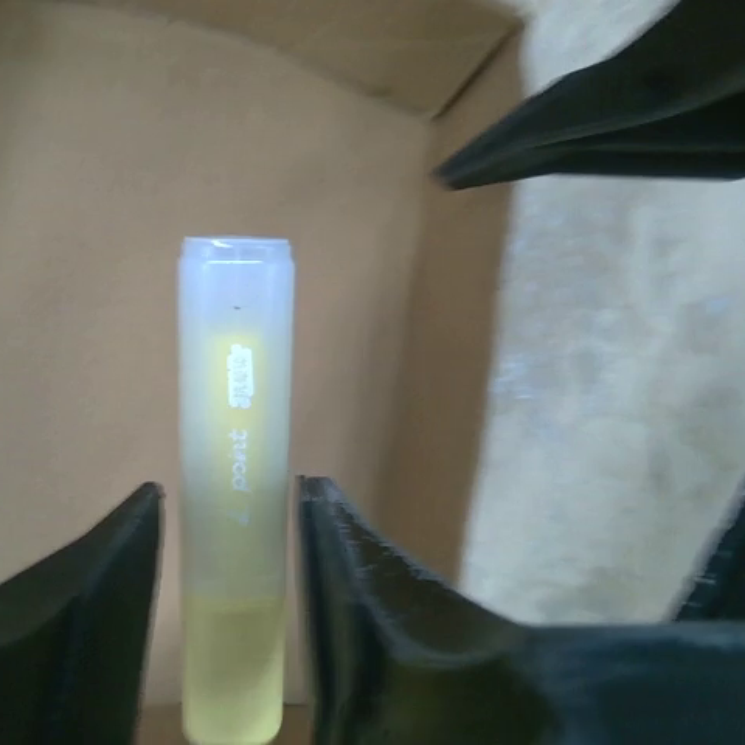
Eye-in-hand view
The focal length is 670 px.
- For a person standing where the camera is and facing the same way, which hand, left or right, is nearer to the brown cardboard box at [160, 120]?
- left
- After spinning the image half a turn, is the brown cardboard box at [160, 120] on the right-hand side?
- yes
